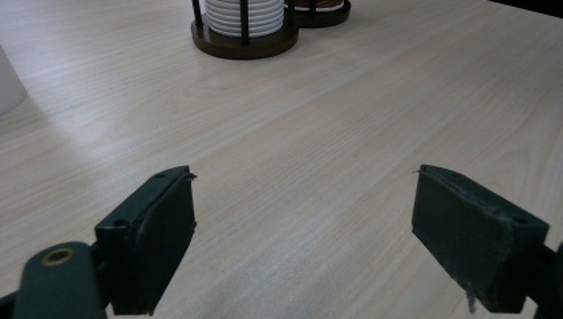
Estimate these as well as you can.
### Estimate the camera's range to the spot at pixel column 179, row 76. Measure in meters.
Around 0.235 meters.

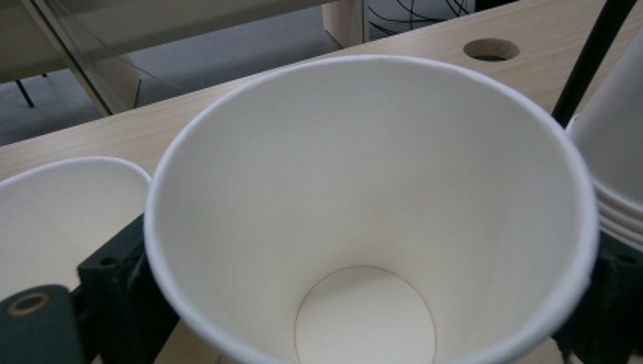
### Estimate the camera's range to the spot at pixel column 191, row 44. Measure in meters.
Around 2.116 meters.

